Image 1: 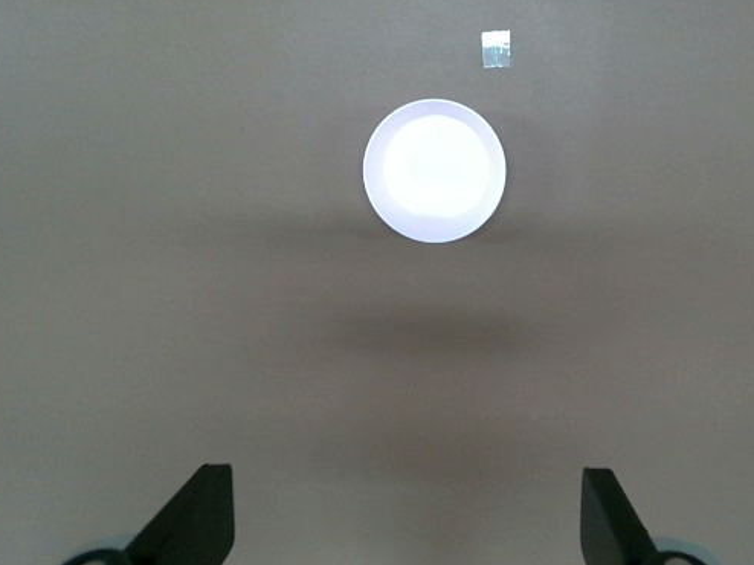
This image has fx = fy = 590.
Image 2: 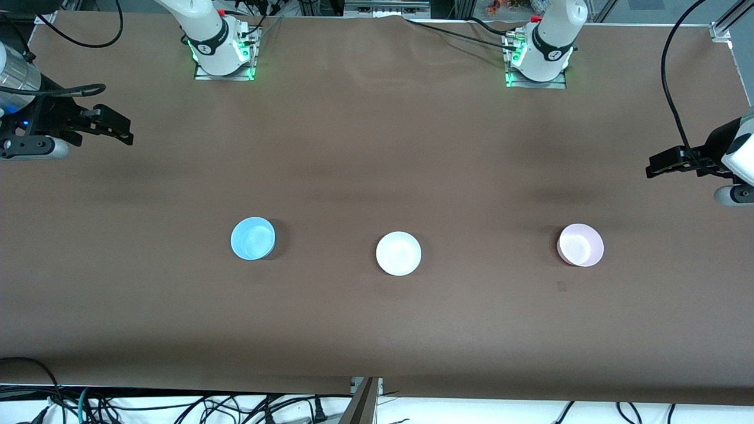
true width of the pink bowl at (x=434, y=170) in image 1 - 12.9cm
